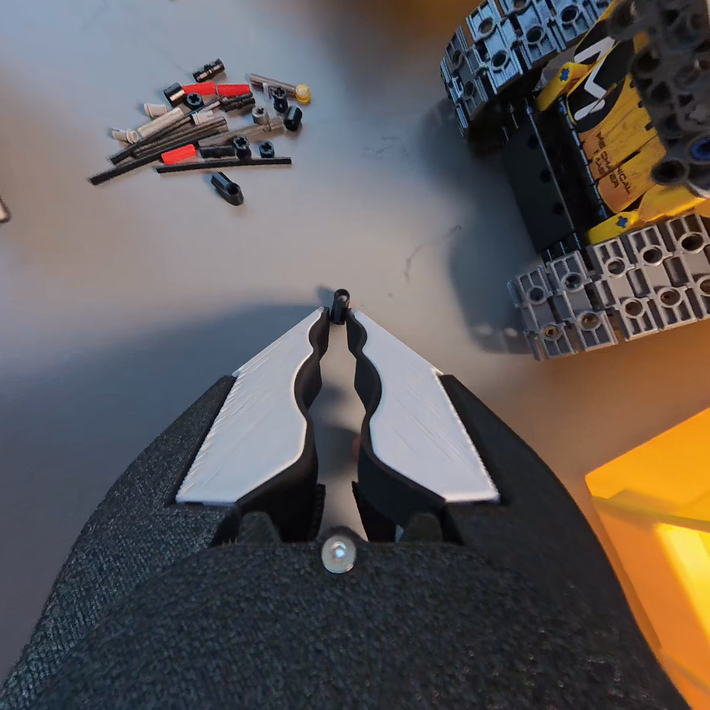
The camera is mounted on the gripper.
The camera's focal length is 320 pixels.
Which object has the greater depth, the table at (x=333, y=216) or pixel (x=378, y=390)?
the table at (x=333, y=216)
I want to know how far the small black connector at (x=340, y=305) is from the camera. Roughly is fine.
0.15 m
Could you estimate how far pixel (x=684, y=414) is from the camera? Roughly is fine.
0.18 m
